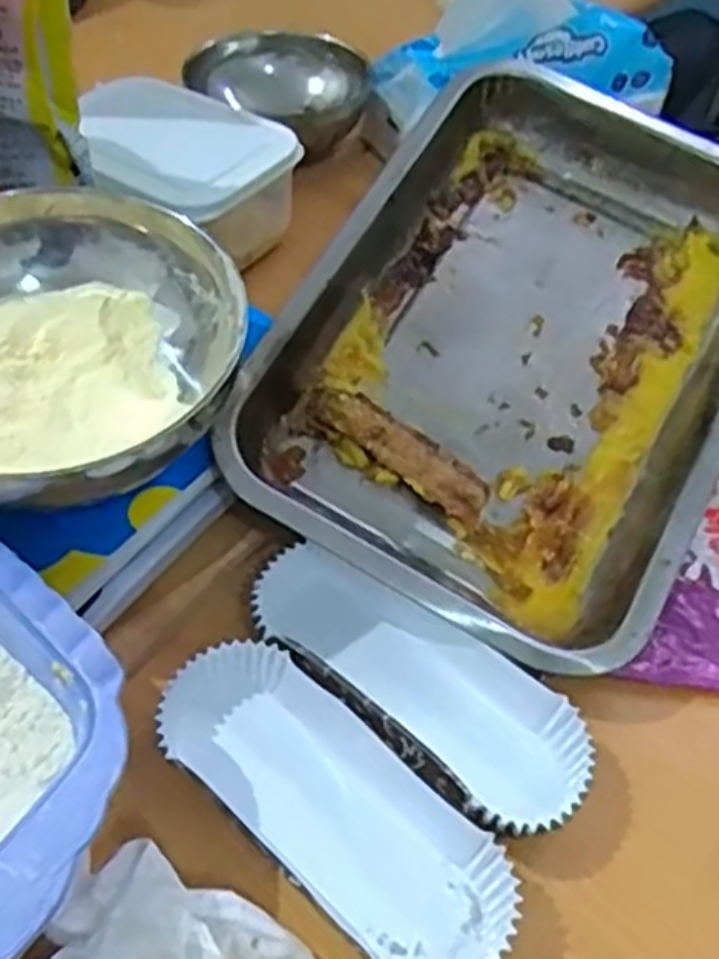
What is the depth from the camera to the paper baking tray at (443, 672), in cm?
38.8
